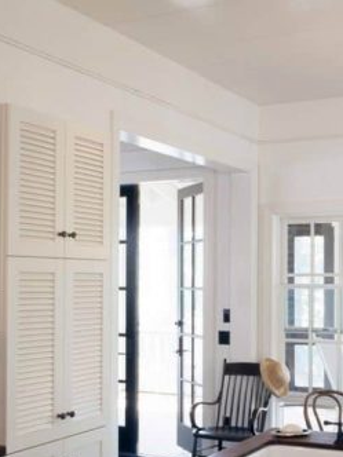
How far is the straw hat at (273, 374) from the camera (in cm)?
522.7
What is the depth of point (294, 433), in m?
3.10
